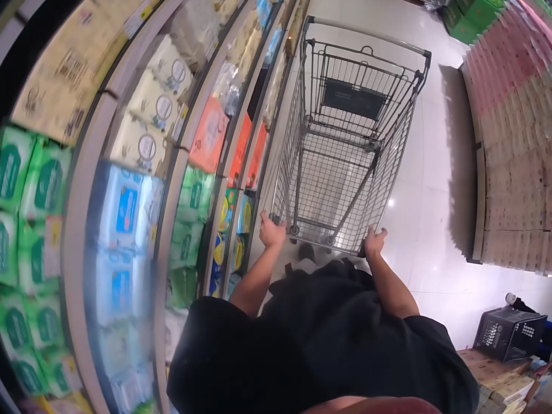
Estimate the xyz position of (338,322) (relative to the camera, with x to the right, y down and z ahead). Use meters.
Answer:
(0.086, 0.164, 0.285)

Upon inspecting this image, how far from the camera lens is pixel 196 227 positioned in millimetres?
805

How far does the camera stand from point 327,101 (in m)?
0.928

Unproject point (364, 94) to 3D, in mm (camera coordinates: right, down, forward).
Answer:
(366, -474, 819)

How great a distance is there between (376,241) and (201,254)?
2.082 feet

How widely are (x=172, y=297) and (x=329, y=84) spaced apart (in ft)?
3.356

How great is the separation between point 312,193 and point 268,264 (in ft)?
1.734

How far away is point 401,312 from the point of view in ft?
1.237

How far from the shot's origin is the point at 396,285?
461 millimetres

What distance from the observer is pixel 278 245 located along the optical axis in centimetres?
66.0

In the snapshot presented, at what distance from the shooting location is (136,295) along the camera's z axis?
1.458 feet

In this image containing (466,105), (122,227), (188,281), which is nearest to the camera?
(122,227)

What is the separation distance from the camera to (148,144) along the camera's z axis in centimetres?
43.6

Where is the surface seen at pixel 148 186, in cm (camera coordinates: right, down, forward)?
(-30.2, -4.8, 47.6)

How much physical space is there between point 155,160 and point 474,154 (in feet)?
6.817

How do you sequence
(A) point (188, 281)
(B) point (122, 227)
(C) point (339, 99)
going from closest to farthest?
(B) point (122, 227), (A) point (188, 281), (C) point (339, 99)

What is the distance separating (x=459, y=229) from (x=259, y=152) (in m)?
1.516

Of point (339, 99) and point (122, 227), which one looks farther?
point (339, 99)

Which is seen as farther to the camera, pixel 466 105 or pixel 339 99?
pixel 466 105

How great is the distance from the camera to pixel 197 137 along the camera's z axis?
0.686m

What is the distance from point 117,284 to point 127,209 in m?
0.169

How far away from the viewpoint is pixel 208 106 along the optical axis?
0.700 metres

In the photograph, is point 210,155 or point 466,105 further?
point 466,105
